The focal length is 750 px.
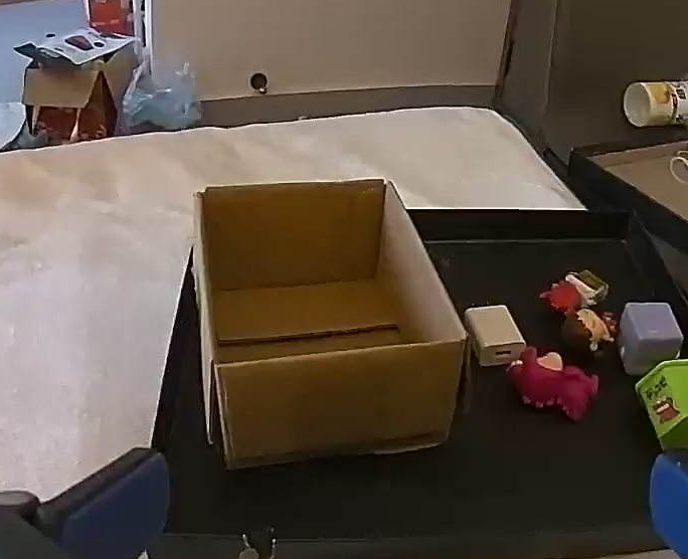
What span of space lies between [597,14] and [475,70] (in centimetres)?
102.3

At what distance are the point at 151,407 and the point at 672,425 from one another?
0.361m

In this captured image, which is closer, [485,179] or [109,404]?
[109,404]

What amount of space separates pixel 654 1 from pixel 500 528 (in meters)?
0.813

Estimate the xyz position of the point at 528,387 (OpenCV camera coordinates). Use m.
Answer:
(0.129, 0.077, 0.514)

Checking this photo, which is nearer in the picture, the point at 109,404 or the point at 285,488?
the point at 285,488

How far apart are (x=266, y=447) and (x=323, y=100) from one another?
1.500 meters

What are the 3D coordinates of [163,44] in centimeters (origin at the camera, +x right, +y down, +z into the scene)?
(-43.4, -55.1, 167.8)

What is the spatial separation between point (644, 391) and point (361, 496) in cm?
21.7

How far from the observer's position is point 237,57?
5.728 ft

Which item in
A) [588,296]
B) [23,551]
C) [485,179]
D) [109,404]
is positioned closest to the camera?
[23,551]

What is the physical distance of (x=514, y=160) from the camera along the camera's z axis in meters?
0.806

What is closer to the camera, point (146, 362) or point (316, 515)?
point (316, 515)

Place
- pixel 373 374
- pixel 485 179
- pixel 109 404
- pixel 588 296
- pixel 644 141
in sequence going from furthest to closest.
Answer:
1. pixel 644 141
2. pixel 485 179
3. pixel 588 296
4. pixel 109 404
5. pixel 373 374

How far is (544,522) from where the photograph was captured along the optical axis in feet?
1.468

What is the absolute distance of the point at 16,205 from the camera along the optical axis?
71.9 centimetres

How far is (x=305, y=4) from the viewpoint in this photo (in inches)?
66.90

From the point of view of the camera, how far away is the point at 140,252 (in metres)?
0.667

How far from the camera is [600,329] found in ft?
1.828

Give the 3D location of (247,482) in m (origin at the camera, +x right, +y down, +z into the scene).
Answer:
(-0.062, 0.128, 0.461)

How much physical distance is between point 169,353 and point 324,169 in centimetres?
33.0

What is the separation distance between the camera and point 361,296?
0.606 meters

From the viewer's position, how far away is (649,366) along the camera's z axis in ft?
1.772
